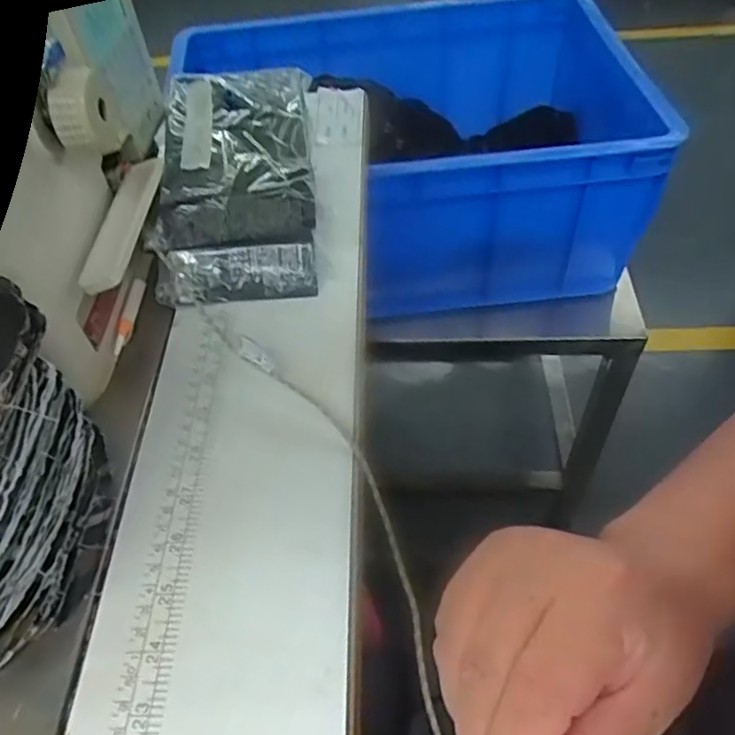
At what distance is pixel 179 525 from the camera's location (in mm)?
327

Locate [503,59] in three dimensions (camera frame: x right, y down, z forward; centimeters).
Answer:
(16.7, -37.8, 79.6)

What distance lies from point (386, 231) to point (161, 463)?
1.284 ft

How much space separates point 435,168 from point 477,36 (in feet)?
0.954

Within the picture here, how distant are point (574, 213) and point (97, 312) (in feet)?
1.557

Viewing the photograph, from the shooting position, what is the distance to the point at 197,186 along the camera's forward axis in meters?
0.391

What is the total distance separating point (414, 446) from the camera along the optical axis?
1.263m

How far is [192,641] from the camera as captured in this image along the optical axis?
0.954 feet

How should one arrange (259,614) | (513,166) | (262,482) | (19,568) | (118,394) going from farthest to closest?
(513,166) → (118,394) → (262,482) → (259,614) → (19,568)

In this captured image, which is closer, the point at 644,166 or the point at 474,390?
the point at 644,166

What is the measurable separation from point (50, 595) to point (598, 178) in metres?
0.559

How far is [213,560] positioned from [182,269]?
0.606 ft

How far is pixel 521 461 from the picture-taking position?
124.2 centimetres

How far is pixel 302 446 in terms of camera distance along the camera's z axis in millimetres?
349

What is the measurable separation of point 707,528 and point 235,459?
0.230m

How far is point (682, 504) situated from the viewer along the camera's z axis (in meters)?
0.300

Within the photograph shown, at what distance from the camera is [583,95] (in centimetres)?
75.8

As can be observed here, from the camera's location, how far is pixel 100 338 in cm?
38.0

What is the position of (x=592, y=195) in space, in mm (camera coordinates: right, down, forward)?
(221, -169, 634)

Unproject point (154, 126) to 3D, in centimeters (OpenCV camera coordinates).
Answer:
(-14.3, -16.1, 43.3)

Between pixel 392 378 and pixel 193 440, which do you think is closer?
pixel 193 440

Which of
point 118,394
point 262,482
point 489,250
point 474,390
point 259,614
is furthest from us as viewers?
point 474,390

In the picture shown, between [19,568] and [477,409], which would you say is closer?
[19,568]
